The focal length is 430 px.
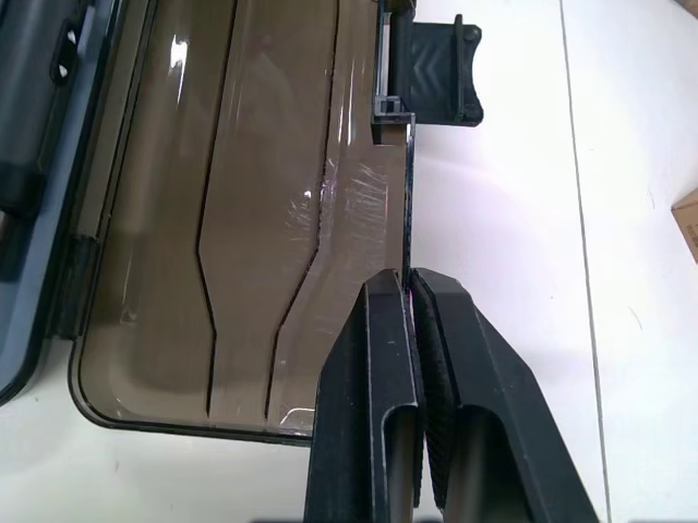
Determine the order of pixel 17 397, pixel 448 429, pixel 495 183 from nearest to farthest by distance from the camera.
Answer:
pixel 448 429
pixel 17 397
pixel 495 183

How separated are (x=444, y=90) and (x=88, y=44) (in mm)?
108

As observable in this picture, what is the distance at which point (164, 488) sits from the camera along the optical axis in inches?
4.66

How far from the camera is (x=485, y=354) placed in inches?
2.60

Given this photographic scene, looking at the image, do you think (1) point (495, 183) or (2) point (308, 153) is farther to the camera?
(1) point (495, 183)

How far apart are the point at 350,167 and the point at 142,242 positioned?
6.6cm

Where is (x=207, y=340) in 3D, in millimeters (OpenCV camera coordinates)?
(-38, 22, 119)

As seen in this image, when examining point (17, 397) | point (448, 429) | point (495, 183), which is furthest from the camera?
point (495, 183)

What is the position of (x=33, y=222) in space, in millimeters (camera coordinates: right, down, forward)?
(-84, -10, 115)

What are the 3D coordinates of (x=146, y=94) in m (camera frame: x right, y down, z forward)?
(-0.062, -0.053, 0.135)

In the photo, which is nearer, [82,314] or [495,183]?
[82,314]

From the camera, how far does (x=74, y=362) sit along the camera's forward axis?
0.12m

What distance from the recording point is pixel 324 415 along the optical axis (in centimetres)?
6.0

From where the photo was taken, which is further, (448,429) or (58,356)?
(58,356)

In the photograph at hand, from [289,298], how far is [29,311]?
0.07 m

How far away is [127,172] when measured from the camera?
0.13m

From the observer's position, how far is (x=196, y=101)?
0.443 feet

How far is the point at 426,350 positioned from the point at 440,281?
0.02 metres

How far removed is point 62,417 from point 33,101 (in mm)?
87

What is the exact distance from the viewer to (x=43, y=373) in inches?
4.68

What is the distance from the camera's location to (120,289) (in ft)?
0.41

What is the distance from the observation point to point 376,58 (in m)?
0.12

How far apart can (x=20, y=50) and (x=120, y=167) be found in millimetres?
40
